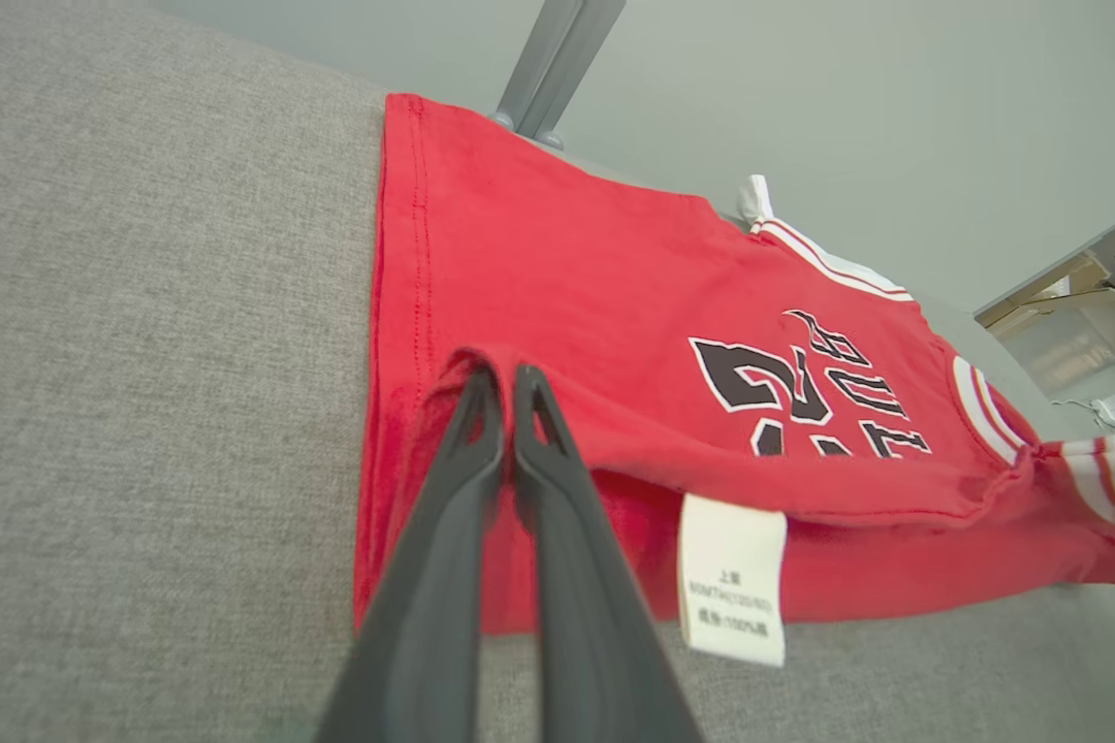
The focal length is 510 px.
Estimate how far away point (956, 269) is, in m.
0.84
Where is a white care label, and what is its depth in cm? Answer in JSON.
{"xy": [730, 578], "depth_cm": 10.8}
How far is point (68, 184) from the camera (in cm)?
15.1
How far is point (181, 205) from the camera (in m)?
0.16
